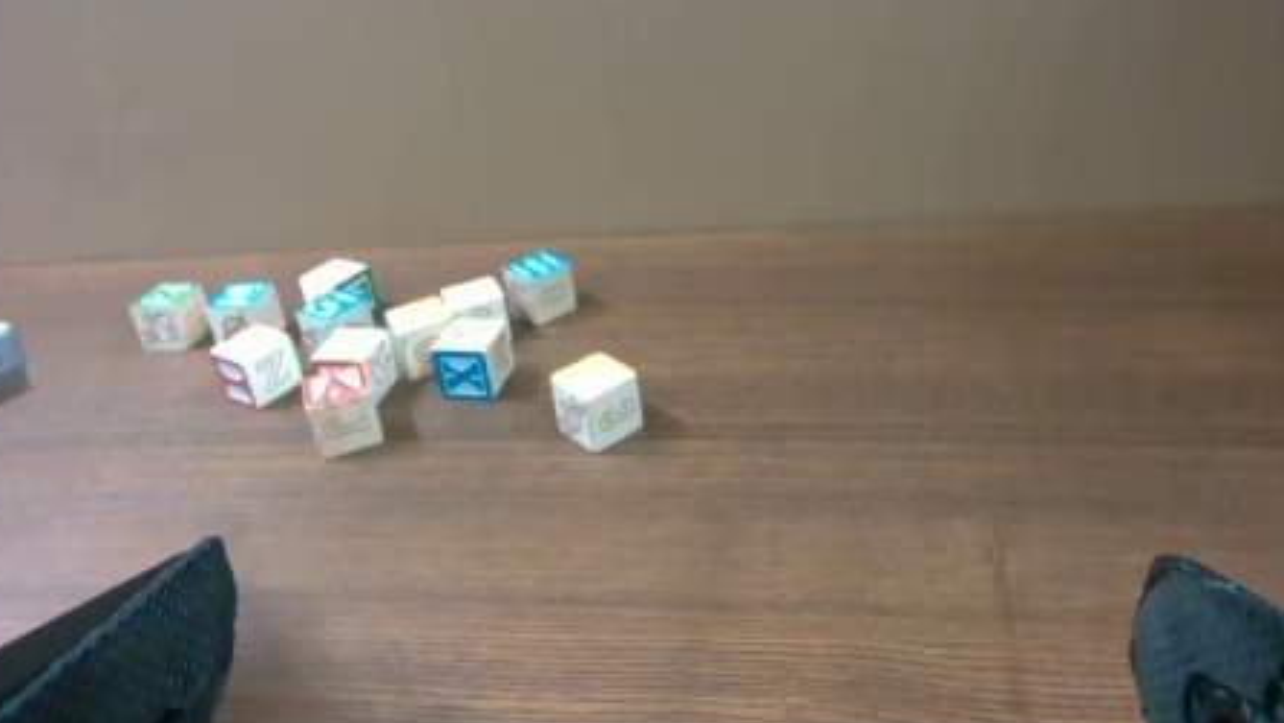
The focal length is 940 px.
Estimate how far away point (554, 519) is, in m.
0.38
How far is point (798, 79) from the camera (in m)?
0.59
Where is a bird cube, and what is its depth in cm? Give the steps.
Position in the image: (473, 355)
Edge pixels: (472, 318), (472, 398)
Size in pixels = 398 - 318 = 80 px
Actual size ≈ 4.0 cm
Distance = focal length * actual size / size in pixels = 940 * 4.0 / 80 = 47.0 cm
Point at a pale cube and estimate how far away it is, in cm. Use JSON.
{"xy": [416, 321], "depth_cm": 48.6}
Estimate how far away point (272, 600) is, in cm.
35.4
